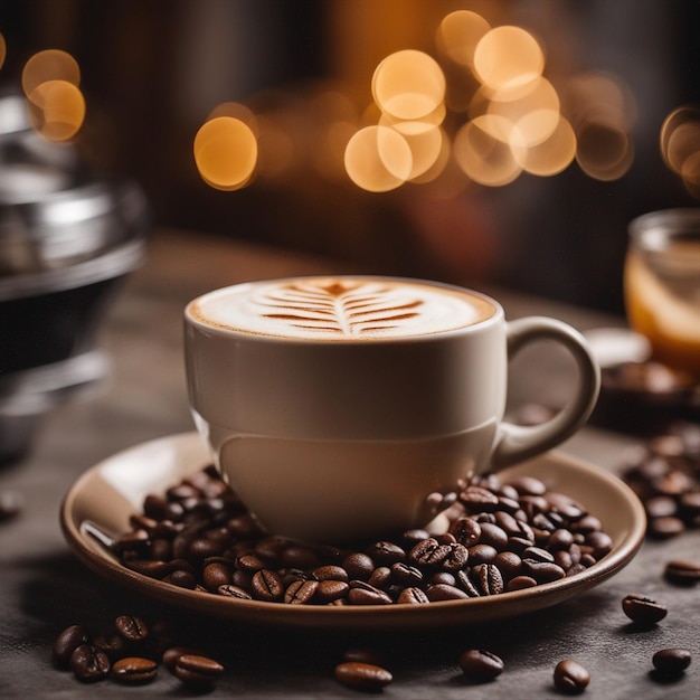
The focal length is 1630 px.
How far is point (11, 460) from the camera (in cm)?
53.2
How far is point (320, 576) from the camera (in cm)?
40.9
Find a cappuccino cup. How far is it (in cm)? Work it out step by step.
Pixel: (362, 397)
Opposite edges: (191, 400), (597, 390)
Span in pixels = sqrt((597 - 191)^2 + (400 - 390)^2) = 406 px
Real span: about 10.6 cm
Depth = focal length * real span / span in pixels = 1630 * 10.6 / 406 = 42.6 cm
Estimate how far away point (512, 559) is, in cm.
41.2
